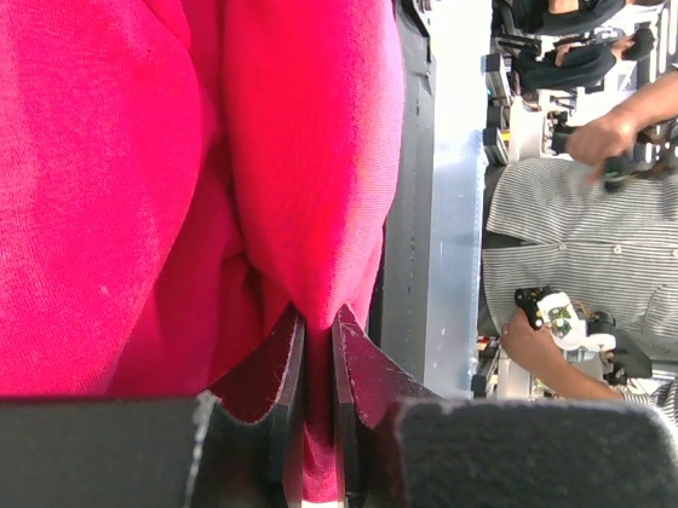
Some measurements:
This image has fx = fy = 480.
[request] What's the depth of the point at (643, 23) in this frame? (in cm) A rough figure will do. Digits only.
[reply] 329
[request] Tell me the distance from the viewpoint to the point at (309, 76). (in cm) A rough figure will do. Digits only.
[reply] 13
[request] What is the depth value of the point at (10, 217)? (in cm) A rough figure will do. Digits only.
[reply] 10
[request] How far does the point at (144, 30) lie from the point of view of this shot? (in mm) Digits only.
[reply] 122
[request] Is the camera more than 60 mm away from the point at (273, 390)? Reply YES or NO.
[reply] YES
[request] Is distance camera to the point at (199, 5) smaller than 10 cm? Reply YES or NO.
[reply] NO
